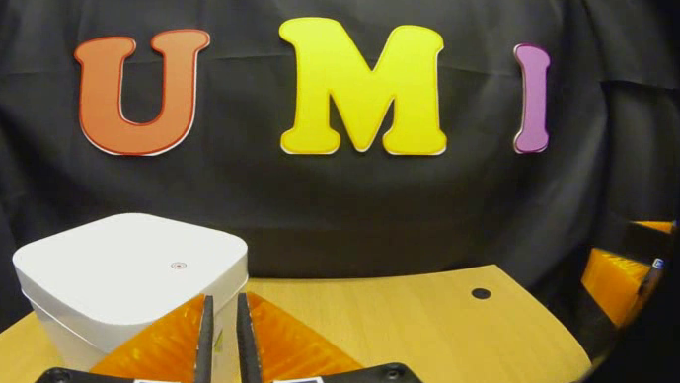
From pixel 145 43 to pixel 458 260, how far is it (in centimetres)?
92.6

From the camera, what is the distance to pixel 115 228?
286 mm

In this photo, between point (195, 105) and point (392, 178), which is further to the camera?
point (392, 178)

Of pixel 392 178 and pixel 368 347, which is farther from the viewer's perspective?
pixel 392 178

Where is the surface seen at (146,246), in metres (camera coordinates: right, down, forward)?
(-0.185, 0.066, 0.263)

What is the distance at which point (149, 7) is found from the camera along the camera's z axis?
469 millimetres

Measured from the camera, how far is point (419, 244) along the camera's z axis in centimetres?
72.4

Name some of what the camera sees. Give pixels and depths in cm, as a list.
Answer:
- garbage bin [113,297]: 17.5 cm

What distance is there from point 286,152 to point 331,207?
0.503 feet

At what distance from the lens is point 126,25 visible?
1.517 ft

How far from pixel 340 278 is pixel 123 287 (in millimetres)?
575

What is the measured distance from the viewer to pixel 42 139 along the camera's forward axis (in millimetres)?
440

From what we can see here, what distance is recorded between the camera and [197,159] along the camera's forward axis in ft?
1.807

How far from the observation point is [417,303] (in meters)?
0.654

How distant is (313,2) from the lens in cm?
53.8

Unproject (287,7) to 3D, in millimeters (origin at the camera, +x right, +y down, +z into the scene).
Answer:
(-74, -416, 531)

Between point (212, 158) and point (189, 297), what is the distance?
41.1cm
